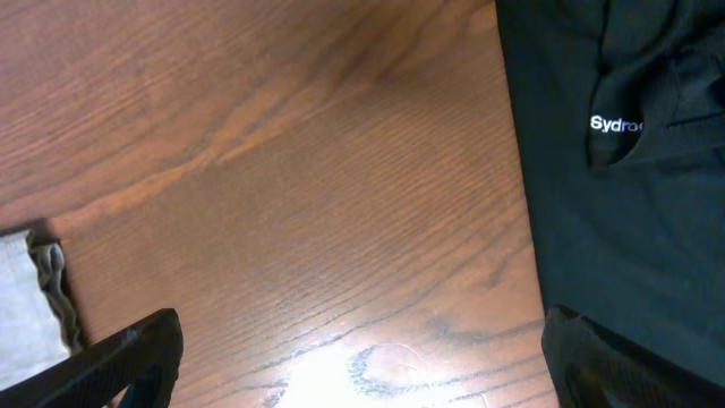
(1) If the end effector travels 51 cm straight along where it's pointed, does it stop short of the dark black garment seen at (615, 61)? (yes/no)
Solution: no
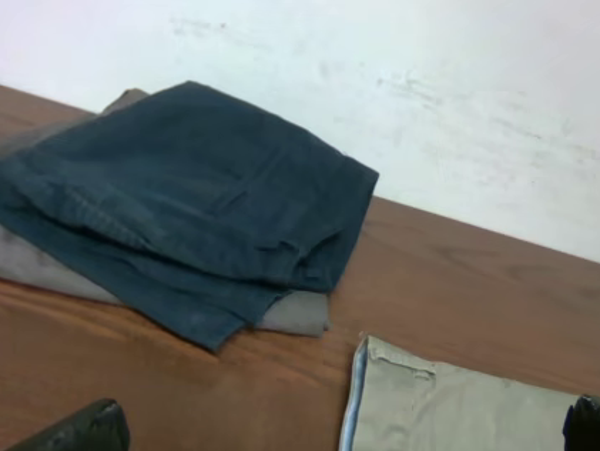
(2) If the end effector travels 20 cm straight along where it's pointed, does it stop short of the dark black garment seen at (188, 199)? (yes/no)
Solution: yes
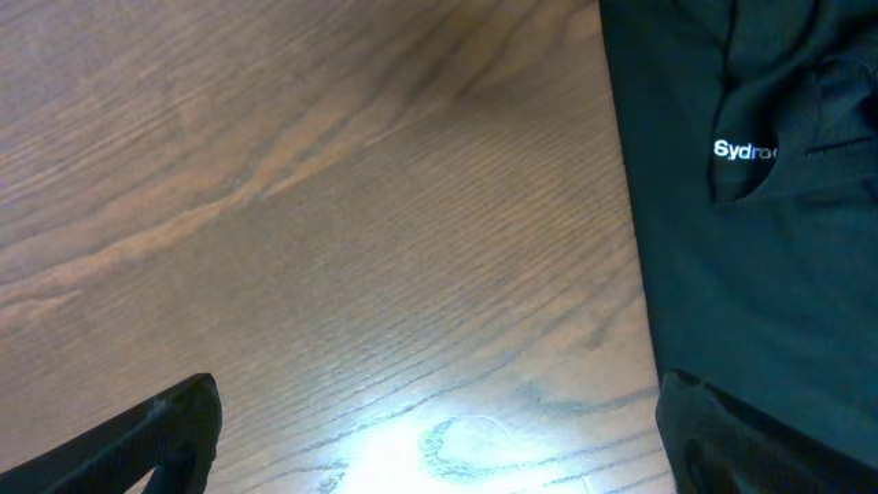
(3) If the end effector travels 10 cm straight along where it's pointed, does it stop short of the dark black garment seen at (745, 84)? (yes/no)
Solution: yes
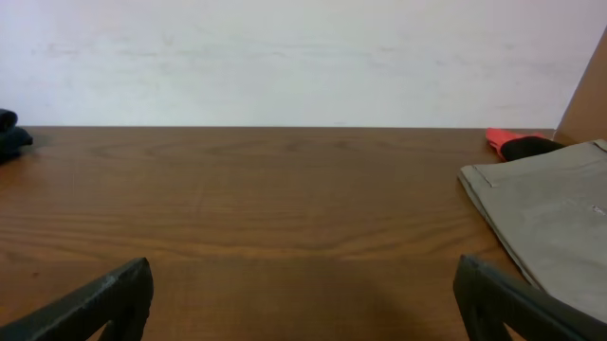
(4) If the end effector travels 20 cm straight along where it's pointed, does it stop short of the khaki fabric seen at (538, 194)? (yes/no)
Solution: yes
